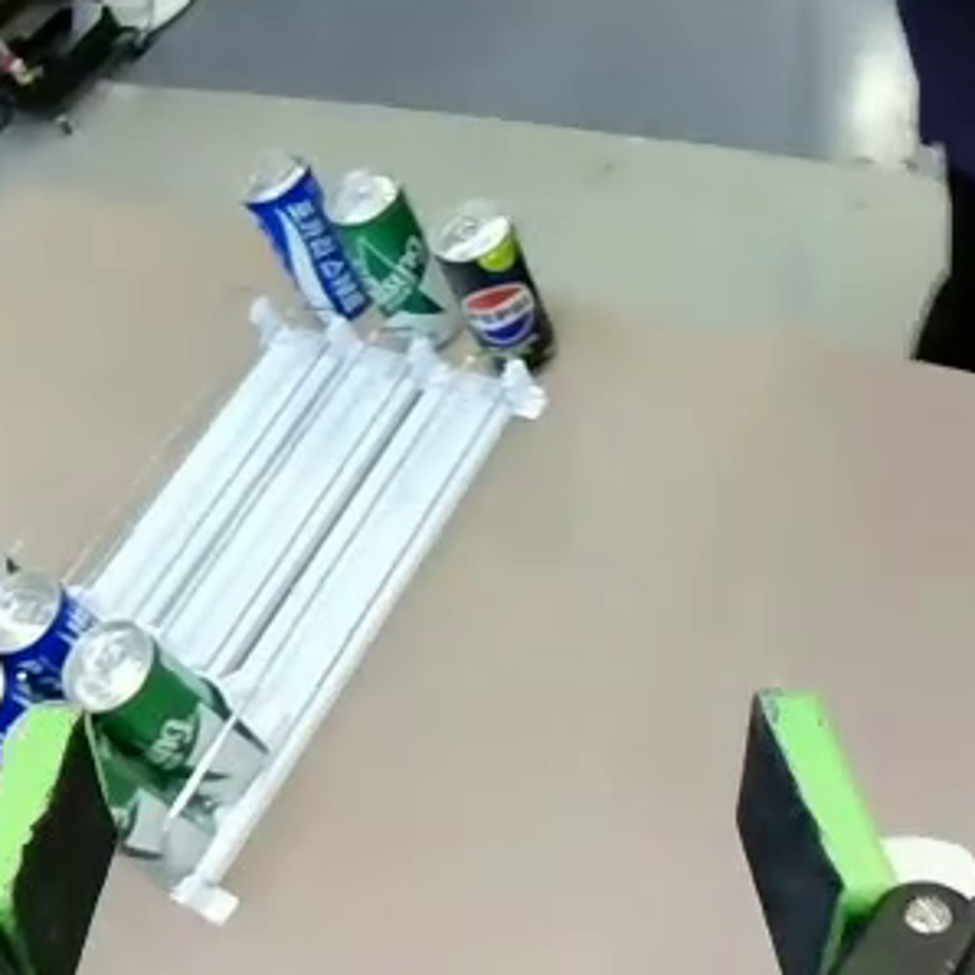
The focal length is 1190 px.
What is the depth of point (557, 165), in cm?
231.0
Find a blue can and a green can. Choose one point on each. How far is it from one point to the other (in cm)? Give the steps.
Blue can: pixel (286, 191), depth ≈ 79.3 cm
Green can: pixel (371, 214), depth ≈ 74.2 cm
Difference in the image plane ≈ 6.5 cm
Depth difference = 79.3 − 74.2 = 5.1 cm
Total distance = √(difference in the image plane² + depth difference²) = √(6.5² + 5.1²) = 8.3 cm
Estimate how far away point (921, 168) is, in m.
1.998
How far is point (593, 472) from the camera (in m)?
0.712
